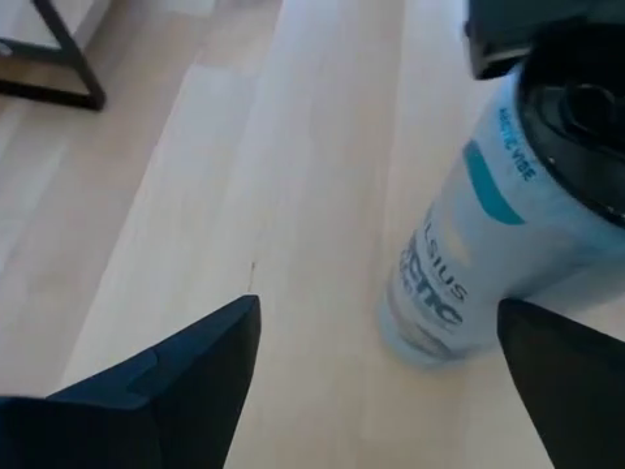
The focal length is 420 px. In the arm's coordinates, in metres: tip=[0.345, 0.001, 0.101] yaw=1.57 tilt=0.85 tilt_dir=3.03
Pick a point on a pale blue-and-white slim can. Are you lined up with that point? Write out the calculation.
Pale blue-and-white slim can: at (494, 222)
Where the gripper would land if lowered straight down: (336, 383)
Offset right in the picture: about 0.024 m
Offset up in the picture: about 0.016 m
Picture right, in the arm's axes = (cos(yaw), sin(yaw)) = (cos(1.57), sin(1.57)) = (0.001, 1.000)
Picture up, in the arm's axes = (-sin(yaw), cos(yaw)) = (-1.000, 0.001)
Move = offset right * picture right + offset up * picture up = 0.024 * (0.001, 1.000) + 0.016 * (-1.000, 0.001) = (-0.016, 0.024) m
Target = tip + move = (0.345, 0.001) + (-0.016, 0.024) = (0.329, 0.025) m
Length of the move = sqrt((-0.016)^2 + 0.024^2) = 0.029 m
Lined up (within 0.02 m)? 0.029 >= 0.02, so no
